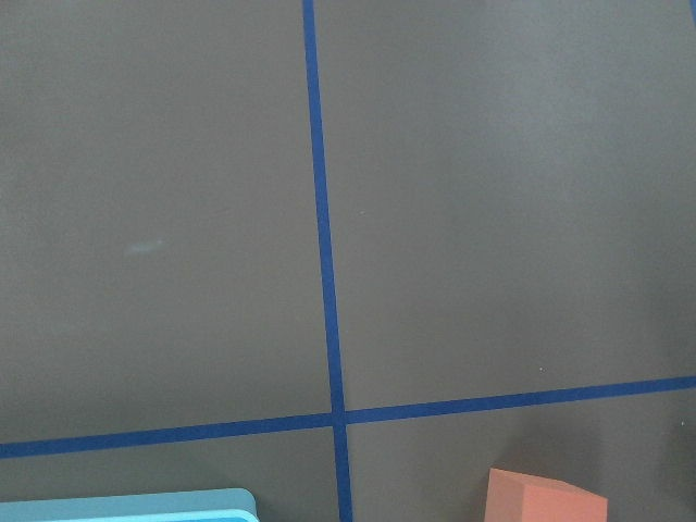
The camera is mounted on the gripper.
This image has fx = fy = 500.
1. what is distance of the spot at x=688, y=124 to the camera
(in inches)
17.4 inches.
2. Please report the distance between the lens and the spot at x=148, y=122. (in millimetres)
Approximately 375 millimetres.
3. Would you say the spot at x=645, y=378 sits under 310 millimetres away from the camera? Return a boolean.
false
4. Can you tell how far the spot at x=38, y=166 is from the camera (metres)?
Looks like 0.358 metres.
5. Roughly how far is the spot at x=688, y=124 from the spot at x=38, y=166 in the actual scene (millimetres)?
Approximately 529 millimetres.
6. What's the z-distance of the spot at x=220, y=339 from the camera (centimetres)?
About 35.4 centimetres.
